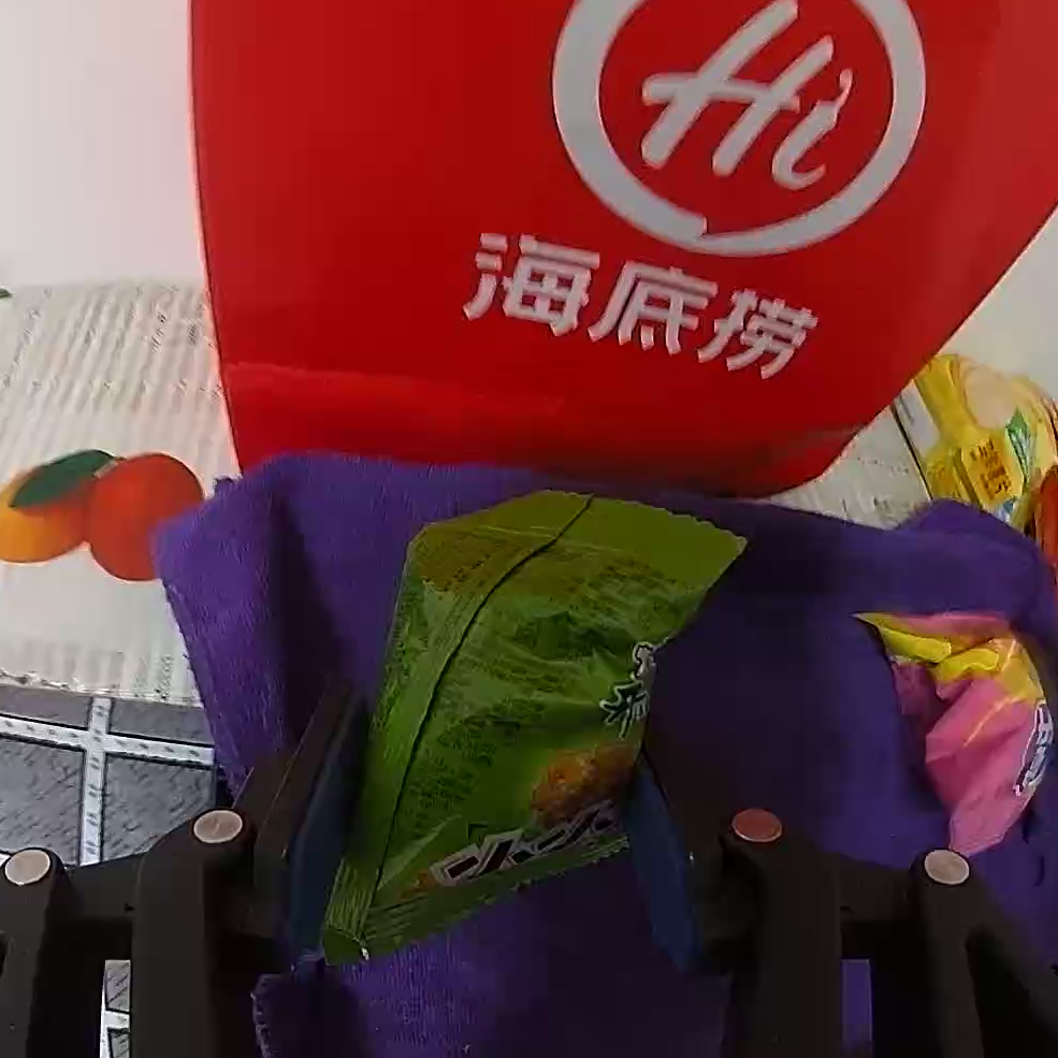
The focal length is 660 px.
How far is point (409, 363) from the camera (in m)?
0.178
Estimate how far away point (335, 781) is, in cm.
9.2
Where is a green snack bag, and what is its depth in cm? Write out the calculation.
Pixel: (535, 612)
Edges: (376, 707), (633, 765)
Apparent size = sqrt((633 - 376)^2 + (765 - 707)^2) = 263 px
True size: about 4.0 cm
Distance = focal length * true size / apparent size = 660 * 4.0 / 263 = 10.0 cm
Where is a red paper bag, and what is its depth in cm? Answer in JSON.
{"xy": [624, 128], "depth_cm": 11.5}
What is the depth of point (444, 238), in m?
0.141
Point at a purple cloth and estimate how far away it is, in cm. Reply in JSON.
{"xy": [535, 1039], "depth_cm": 13.7}
